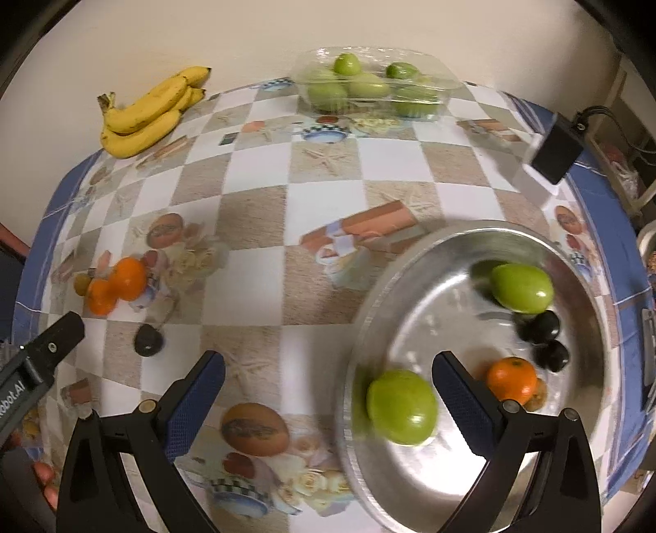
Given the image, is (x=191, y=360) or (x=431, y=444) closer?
(x=431, y=444)

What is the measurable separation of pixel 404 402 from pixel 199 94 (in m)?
0.490

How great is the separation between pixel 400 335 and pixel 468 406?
0.284ft

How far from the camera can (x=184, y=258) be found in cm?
19.8

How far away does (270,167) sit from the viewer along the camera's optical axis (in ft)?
0.723

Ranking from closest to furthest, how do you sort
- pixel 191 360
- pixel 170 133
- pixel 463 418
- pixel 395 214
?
pixel 463 418 → pixel 191 360 → pixel 395 214 → pixel 170 133

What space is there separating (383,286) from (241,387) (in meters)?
0.118

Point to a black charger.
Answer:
(556, 150)

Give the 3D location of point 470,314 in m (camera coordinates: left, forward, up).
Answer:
(-0.104, 0.161, -0.023)

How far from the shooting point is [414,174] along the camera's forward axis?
20.7cm

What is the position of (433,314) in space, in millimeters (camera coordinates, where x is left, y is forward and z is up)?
(-74, 162, -22)

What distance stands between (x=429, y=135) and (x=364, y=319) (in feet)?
0.728

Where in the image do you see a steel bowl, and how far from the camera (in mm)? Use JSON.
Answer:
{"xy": [410, 263], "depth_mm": 145}

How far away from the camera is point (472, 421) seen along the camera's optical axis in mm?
68

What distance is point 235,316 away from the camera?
0.177 meters

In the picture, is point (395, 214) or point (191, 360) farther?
point (395, 214)

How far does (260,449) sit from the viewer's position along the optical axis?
142 millimetres

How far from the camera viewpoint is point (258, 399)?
15.5 cm

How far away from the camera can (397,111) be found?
0.229m
